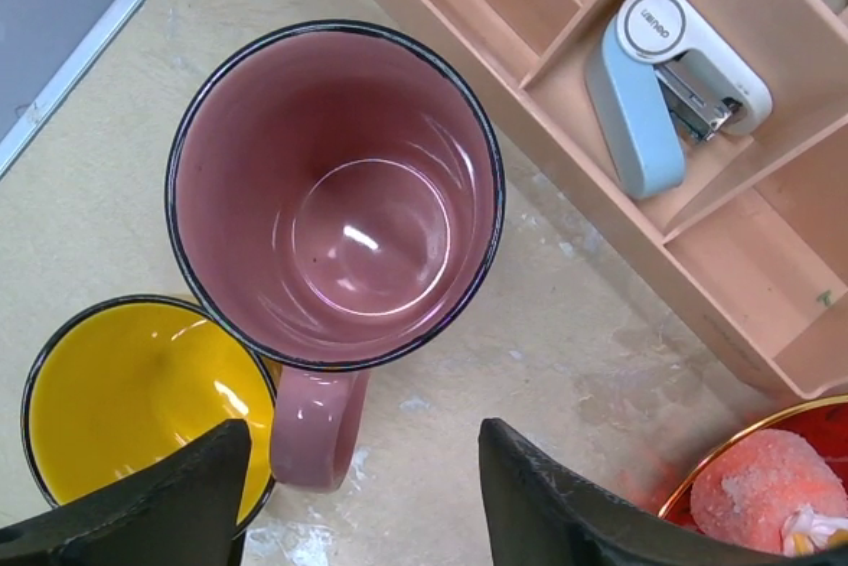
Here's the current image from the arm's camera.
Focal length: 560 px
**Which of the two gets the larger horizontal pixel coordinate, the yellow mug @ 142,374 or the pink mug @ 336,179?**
the pink mug

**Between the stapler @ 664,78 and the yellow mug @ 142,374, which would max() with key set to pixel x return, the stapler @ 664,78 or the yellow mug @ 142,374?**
the stapler

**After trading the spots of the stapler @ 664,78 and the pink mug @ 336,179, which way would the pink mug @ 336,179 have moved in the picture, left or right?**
right

